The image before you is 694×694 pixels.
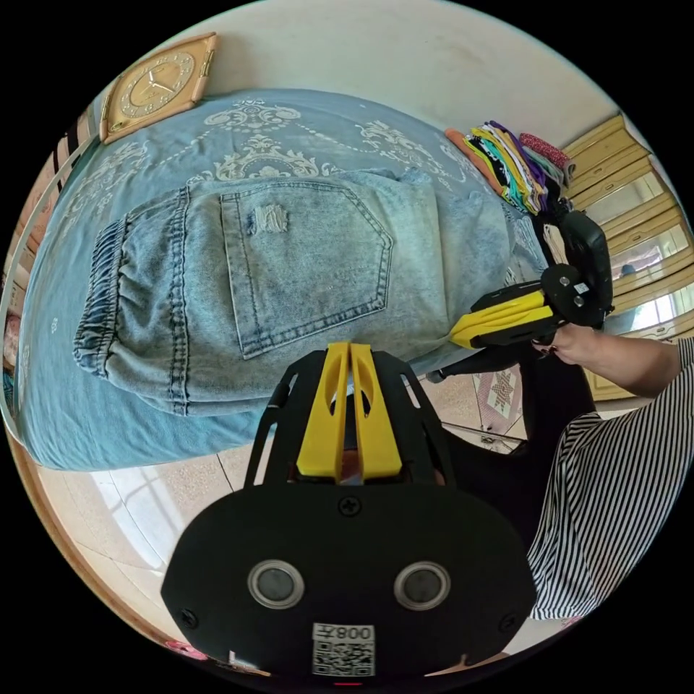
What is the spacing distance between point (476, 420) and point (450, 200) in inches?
40.00

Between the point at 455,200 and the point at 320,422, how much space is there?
57.5 centimetres

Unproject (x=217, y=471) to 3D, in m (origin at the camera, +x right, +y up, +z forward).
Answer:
(-0.494, -0.439, 0.586)

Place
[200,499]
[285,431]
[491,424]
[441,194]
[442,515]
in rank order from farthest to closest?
[491,424], [200,499], [441,194], [285,431], [442,515]

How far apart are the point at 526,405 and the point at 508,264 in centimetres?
35.3

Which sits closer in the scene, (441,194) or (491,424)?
(441,194)

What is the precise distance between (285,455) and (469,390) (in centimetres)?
108.7

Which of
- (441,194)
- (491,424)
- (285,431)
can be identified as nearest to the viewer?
(285,431)

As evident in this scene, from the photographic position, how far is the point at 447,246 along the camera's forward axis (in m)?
0.304

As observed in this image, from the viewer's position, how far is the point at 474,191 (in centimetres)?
44.7

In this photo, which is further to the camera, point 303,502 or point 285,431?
point 285,431

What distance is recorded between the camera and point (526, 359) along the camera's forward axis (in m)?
0.403

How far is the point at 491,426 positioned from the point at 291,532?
1328 millimetres

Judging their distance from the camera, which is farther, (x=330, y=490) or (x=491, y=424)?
(x=491, y=424)

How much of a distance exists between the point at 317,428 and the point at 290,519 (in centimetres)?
3.5

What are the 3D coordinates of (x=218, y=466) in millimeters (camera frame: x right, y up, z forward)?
(-487, -417, 590)

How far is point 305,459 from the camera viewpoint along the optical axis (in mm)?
64

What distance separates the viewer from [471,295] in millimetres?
300

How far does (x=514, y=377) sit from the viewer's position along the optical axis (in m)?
1.111

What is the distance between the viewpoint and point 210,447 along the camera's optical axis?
175 mm

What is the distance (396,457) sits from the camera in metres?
0.065

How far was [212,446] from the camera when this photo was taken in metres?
0.176

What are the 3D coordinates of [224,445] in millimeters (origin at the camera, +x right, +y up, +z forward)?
(-138, -101, 185)
